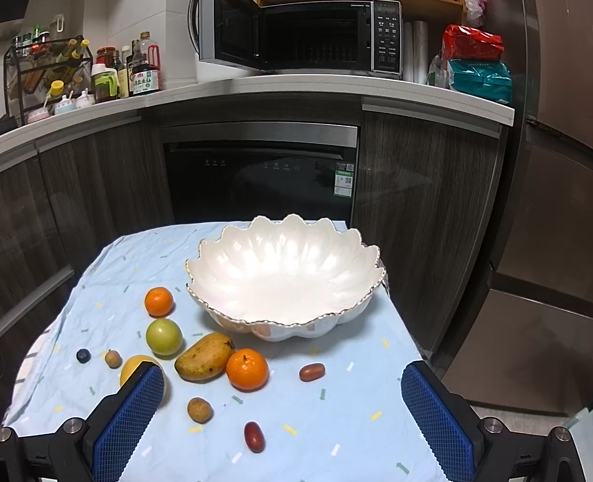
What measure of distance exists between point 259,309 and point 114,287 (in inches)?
10.82

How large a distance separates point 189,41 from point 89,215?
74.7 centimetres

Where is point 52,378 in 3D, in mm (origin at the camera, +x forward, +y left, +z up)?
(256, 335, -175)

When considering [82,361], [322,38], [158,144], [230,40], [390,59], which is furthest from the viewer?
[158,144]

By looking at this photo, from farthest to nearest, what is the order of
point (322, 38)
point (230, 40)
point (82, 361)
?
1. point (322, 38)
2. point (230, 40)
3. point (82, 361)

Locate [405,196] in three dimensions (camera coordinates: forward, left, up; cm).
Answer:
(64.1, -25.3, 10.9)

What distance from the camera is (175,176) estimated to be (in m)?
0.852

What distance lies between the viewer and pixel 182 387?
0.937 ft

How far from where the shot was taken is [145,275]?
477 mm

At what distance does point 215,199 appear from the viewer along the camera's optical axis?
84.1cm

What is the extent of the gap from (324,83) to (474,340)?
68.7 cm

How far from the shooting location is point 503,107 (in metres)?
0.429

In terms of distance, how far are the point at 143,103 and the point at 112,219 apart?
1.190ft

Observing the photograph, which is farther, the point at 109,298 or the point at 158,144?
the point at 158,144

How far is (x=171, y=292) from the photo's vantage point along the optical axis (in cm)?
44.3

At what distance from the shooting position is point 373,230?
2.329 feet

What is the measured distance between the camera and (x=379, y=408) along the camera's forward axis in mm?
266

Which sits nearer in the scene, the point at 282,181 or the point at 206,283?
the point at 206,283

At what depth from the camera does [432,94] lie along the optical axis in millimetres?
486

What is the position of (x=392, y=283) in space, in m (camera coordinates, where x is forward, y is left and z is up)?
(0.756, -0.262, -0.111)

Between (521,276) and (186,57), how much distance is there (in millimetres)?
1231

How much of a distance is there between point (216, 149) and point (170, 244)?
1.058 feet

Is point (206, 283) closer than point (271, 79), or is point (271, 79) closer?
point (206, 283)
